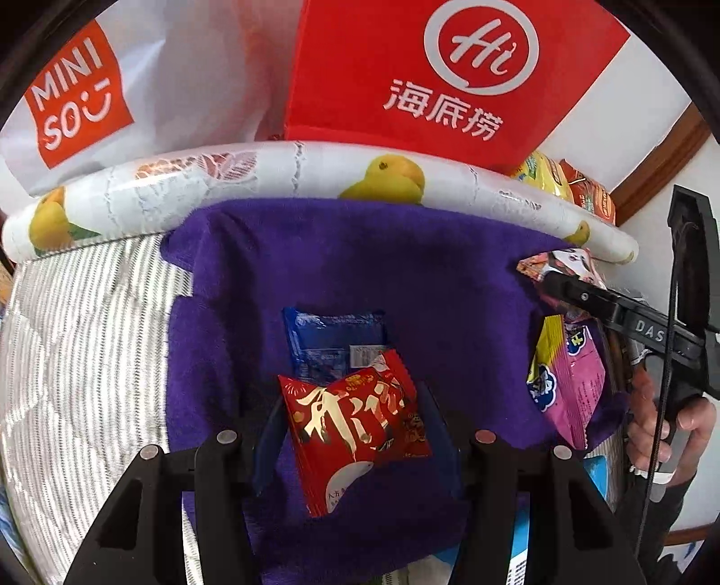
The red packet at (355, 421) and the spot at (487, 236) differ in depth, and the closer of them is the red packet at (355, 421).
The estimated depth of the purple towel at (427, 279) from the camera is 0.19 m.
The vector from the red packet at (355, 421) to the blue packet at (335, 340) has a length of 0.05 m.
